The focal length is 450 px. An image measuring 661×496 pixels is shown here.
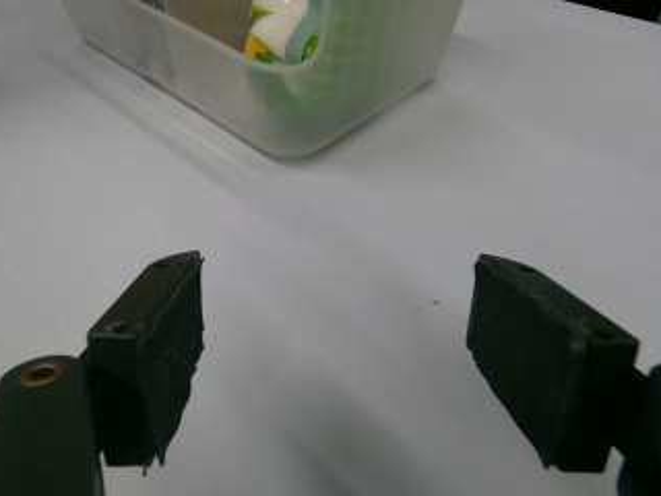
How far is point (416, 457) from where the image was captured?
12.8 centimetres

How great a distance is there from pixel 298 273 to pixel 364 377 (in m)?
0.05

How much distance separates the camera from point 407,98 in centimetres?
25.5

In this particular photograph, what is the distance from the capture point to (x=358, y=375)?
0.14m

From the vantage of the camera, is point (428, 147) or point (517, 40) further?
point (517, 40)

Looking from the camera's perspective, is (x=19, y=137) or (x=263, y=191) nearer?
(x=263, y=191)

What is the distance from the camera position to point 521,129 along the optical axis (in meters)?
0.24

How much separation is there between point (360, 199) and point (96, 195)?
0.12m

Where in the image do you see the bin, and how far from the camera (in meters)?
[269, 94], 0.179 meters

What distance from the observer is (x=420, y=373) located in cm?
14.5

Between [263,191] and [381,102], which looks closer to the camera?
[263,191]

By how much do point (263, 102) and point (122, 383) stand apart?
14.5 centimetres

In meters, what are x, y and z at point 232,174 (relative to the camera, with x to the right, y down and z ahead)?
(-0.046, -0.034, 0.206)

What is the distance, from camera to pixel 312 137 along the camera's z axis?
0.20 m

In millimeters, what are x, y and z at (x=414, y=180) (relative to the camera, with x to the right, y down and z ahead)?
(38, -31, 208)

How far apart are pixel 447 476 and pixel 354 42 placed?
0.16 metres

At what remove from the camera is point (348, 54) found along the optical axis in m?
0.18

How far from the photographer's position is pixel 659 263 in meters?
0.18
